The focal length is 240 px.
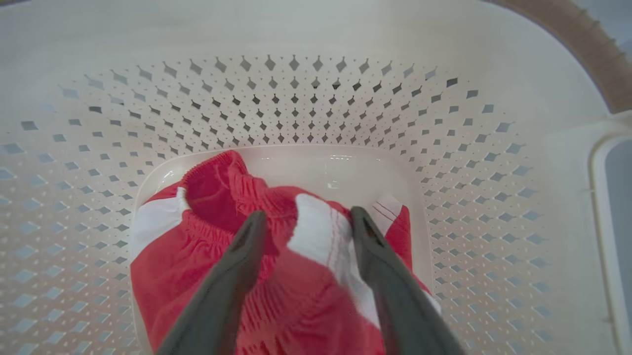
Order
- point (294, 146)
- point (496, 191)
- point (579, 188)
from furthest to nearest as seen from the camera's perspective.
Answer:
1. point (294, 146)
2. point (496, 191)
3. point (579, 188)

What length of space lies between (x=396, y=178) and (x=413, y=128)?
5.5cm

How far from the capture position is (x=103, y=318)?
0.14 m

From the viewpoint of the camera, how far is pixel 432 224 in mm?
175

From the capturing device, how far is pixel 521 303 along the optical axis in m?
0.12

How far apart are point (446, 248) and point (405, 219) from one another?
3.3 centimetres

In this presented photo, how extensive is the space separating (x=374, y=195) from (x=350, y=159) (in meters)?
0.03

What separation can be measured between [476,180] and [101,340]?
24.8 cm

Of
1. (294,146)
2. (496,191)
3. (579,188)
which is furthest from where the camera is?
(294,146)

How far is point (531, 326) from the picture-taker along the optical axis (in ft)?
0.37

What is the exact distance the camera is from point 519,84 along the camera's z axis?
3.58 inches

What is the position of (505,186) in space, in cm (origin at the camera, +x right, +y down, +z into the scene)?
(9.8, 0.7, 12.0)

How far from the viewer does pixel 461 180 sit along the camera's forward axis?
0.14 meters

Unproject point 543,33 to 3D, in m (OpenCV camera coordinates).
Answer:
(0.077, -0.047, 0.075)

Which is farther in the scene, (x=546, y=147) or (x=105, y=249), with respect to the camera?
(x=105, y=249)

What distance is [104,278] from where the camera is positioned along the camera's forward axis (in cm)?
14.9

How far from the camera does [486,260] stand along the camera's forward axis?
139 millimetres

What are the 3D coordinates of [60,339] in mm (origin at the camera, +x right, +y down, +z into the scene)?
(-138, 91, 118)

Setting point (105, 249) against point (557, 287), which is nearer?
point (557, 287)

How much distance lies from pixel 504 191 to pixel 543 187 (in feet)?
0.06

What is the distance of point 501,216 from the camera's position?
127 millimetres

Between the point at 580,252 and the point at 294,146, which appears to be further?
the point at 294,146

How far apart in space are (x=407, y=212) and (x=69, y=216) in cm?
21.5
